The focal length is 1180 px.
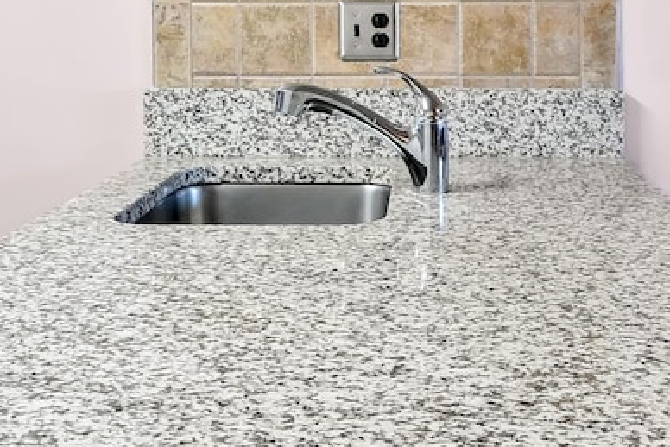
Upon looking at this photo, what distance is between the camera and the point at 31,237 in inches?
48.0

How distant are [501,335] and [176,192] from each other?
1.04 metres

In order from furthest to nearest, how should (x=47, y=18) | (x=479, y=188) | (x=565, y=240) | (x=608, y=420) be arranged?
(x=47, y=18) > (x=479, y=188) > (x=565, y=240) > (x=608, y=420)

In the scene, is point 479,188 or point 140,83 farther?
point 140,83

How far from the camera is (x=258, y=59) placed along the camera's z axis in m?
2.00

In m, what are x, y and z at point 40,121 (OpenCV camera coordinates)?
(-0.50, -0.17, 2.03)

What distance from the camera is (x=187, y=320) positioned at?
0.85 metres

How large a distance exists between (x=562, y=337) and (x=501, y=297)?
133mm

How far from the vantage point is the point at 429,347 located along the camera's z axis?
0.77 meters

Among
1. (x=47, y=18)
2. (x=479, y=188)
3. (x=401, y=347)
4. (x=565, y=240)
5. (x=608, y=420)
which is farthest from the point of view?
(x=47, y=18)

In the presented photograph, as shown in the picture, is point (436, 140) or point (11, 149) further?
point (11, 149)

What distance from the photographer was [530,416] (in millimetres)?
619

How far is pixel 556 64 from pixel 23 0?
2.97 feet

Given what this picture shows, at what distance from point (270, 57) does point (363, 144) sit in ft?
0.72

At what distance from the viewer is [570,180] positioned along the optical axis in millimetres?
1667

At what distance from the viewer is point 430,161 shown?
1.61 meters

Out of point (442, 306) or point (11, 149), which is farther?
point (11, 149)

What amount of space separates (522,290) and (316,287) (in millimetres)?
167

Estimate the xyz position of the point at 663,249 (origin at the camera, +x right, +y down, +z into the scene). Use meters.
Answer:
(0.31, 0.02, 1.12)

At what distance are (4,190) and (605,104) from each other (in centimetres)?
103

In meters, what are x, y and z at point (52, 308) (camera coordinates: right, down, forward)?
(-0.21, 0.06, 0.89)

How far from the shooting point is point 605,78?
1986mm

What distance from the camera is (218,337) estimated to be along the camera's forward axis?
80 cm
